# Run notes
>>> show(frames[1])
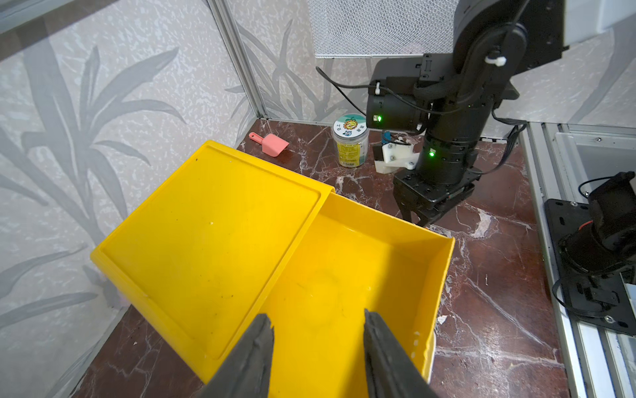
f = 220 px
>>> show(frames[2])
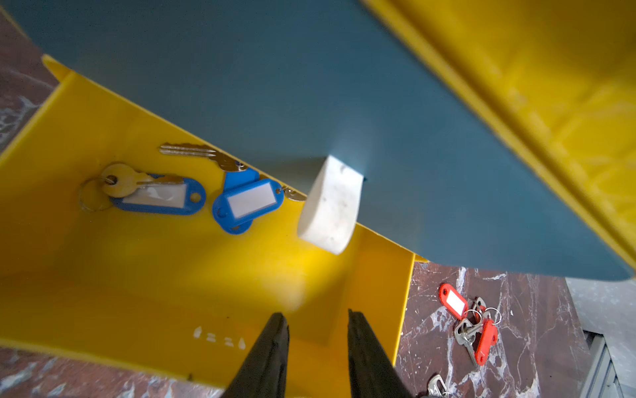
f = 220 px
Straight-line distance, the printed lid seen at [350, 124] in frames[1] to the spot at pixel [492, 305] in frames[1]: 15.8 inches.
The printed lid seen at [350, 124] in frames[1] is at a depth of 19.7 inches.
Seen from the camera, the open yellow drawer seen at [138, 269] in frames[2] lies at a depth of 4.9 inches.
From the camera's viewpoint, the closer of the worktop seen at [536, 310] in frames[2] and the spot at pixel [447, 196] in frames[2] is the spot at pixel [447, 196] in frames[2].
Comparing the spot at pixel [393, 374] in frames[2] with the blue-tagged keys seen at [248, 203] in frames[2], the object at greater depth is the blue-tagged keys seen at [248, 203] in frames[2].
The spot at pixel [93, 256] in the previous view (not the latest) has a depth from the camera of 9.3 inches.
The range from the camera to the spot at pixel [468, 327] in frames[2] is 9.9 inches.
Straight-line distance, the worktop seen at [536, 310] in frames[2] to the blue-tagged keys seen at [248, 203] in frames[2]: 17.7 inches.
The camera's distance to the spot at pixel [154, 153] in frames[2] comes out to 5.4 inches.
